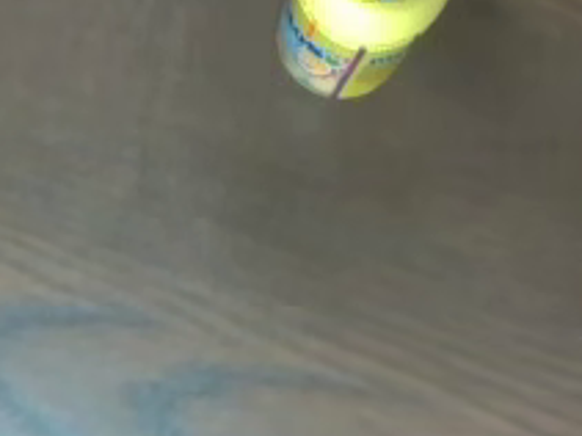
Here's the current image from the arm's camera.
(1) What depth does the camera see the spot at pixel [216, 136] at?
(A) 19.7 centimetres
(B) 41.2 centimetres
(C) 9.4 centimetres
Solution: (B) 41.2 centimetres
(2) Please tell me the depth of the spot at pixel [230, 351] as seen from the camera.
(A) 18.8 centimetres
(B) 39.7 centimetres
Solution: (B) 39.7 centimetres
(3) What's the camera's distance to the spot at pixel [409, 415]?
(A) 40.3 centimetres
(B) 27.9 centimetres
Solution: (A) 40.3 centimetres
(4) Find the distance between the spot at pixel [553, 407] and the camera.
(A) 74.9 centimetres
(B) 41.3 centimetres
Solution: (B) 41.3 centimetres
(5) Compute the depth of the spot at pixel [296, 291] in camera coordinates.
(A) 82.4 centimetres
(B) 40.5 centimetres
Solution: (B) 40.5 centimetres
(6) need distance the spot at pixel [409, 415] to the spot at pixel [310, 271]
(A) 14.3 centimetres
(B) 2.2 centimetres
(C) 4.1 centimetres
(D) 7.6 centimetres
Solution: (D) 7.6 centimetres
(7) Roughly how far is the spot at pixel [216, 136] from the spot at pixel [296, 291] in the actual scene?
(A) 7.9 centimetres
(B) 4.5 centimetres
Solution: (A) 7.9 centimetres
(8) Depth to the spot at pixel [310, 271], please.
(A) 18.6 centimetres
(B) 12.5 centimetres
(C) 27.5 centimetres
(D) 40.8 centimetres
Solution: (D) 40.8 centimetres
